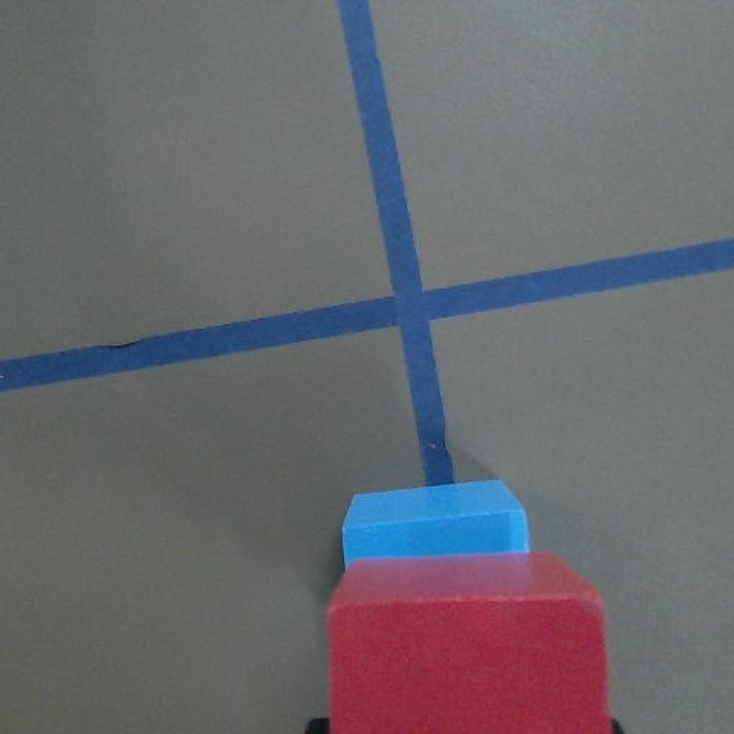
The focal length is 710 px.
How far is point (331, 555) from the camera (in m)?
0.239
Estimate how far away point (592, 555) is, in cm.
24.1
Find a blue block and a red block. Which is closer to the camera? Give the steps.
Blue block: at (435, 523), depth ≈ 18.9 cm
Red block: at (462, 643), depth ≈ 12.7 cm
Comparison: 12.7 < 18.9
Closer to the camera: red block
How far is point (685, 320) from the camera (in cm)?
24.0
